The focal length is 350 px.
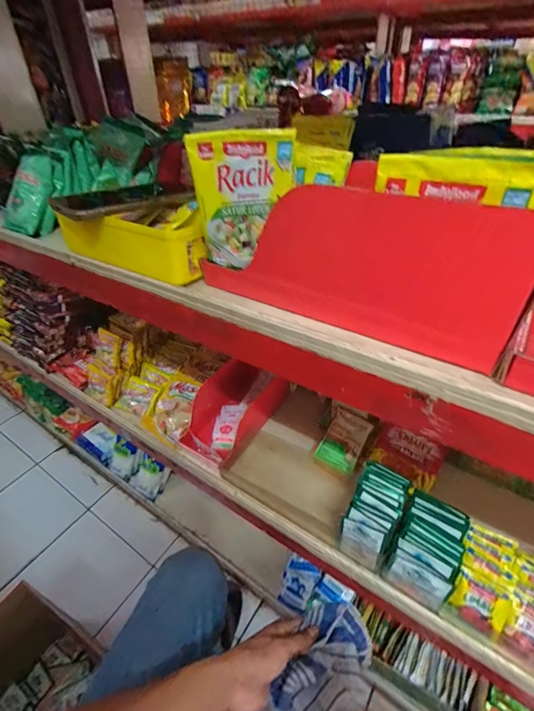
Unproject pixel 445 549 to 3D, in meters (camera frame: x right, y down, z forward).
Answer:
(0.249, 0.271, 0.492)

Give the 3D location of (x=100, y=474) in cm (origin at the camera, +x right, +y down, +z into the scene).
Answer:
(-54.8, 39.4, 116.4)

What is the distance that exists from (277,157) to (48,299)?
74.0 cm

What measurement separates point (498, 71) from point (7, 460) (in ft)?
7.92

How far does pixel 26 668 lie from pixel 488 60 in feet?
7.78

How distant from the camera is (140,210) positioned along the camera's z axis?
1.443 ft

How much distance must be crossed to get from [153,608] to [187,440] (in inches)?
11.14

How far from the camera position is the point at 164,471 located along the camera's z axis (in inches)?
43.01

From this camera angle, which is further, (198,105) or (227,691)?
(198,105)

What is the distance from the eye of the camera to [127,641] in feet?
1.52

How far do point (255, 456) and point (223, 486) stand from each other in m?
0.09

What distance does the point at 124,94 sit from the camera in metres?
0.89

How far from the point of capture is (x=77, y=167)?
56.3 centimetres

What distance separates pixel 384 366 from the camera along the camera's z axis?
29.2 centimetres

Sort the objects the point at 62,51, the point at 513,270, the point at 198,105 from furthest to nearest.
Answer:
the point at 198,105, the point at 62,51, the point at 513,270

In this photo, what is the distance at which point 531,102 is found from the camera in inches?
50.69

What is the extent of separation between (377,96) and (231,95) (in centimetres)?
71.0

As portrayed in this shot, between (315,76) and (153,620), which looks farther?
(315,76)

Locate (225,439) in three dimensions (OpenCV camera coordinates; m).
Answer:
(-0.086, 0.173, 0.722)

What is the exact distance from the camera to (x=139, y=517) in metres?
1.11

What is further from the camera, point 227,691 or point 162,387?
point 162,387

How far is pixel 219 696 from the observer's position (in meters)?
0.39

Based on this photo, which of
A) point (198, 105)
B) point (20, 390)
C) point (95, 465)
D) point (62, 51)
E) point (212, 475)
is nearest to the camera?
point (212, 475)
